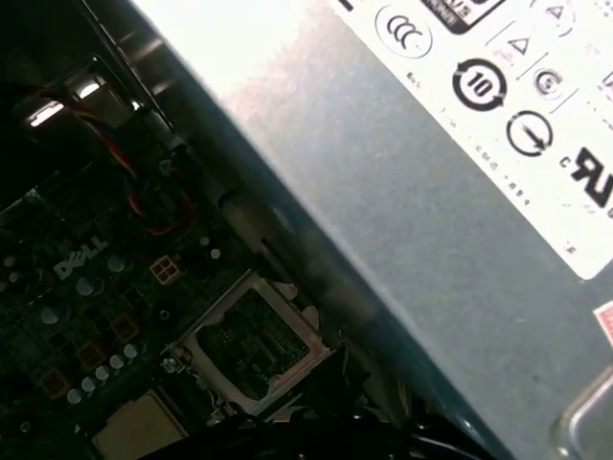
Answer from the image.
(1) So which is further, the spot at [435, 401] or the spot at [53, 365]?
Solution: spot at [53, 365]
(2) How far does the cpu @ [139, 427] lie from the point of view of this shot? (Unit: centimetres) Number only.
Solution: 16.2
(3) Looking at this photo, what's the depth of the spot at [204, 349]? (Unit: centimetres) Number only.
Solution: 17.4
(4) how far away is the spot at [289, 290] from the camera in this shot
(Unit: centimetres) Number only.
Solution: 18.3
